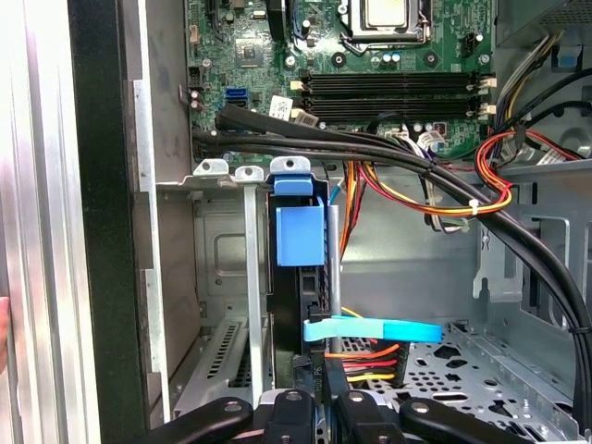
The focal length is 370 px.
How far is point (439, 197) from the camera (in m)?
0.25
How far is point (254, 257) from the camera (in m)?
0.17
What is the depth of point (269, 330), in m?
0.17
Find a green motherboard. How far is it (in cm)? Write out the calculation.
Position in the image: (233, 53)
Edge pixels: (188, 64), (489, 64)
Apparent span = 489 − 188 = 301 px
Real span ≈ 24.4 cm
Depth = focal length × real span / apparent span = 370 × 24.4 / 301 = 30.0 cm
